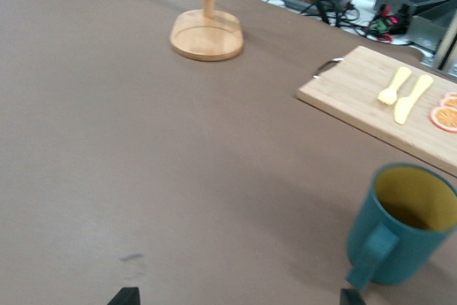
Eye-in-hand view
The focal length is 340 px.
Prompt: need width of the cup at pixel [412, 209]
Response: 7.7 cm.

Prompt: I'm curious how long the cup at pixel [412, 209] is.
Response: 12.0 cm.

